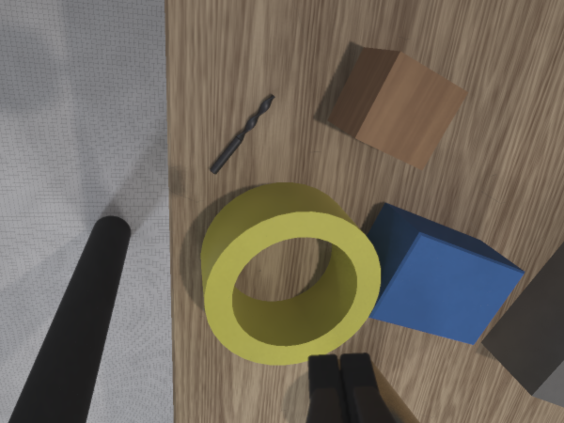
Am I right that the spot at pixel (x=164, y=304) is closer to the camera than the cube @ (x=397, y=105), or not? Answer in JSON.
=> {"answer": false}
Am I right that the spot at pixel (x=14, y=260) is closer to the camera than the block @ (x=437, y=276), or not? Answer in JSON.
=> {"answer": false}
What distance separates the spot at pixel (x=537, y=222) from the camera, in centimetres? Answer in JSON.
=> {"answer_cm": 32.6}
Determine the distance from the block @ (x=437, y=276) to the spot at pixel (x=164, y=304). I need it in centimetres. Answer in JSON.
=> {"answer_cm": 103.0}
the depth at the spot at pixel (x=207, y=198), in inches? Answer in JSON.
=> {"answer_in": 10.2}
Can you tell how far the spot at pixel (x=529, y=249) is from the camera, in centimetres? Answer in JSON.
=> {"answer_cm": 33.6}
